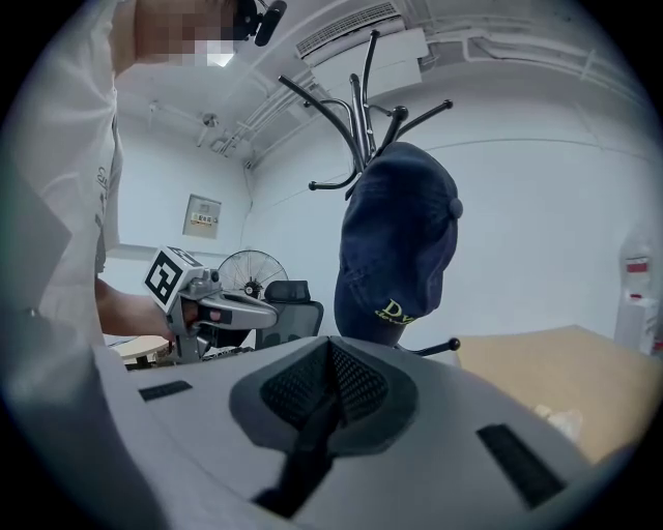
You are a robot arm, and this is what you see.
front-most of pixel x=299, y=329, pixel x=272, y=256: Pixel x=299, y=329
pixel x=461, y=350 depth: 0.66 metres
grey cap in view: False
